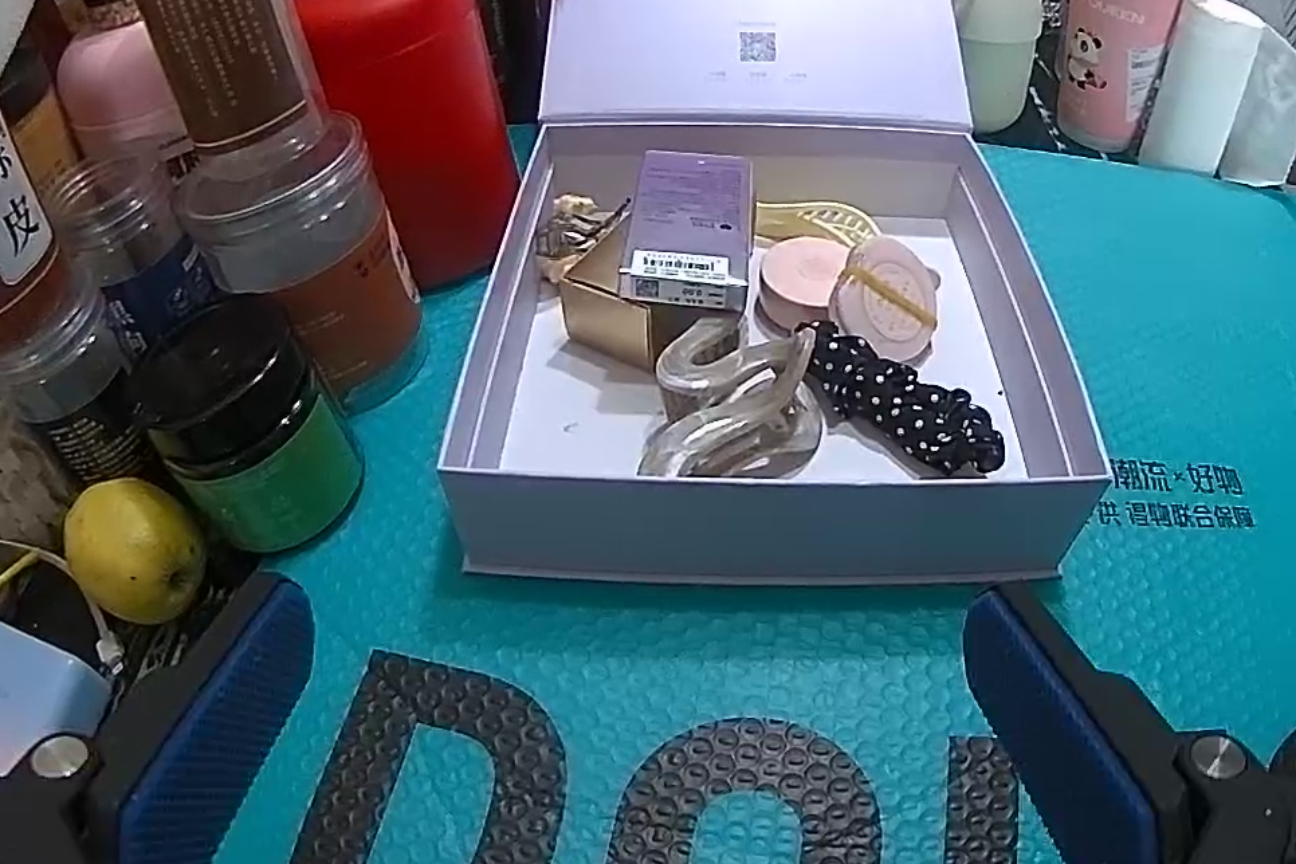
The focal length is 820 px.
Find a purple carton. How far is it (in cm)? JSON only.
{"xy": [687, 226], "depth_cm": 33.6}
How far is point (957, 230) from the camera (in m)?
0.40
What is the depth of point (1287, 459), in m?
0.29
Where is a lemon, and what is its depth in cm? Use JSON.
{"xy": [132, 548], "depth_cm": 25.1}
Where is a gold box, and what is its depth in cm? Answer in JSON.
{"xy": [615, 313], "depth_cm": 33.7}
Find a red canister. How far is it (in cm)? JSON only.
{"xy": [400, 112], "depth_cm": 34.0}
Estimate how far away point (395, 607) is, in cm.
27.8
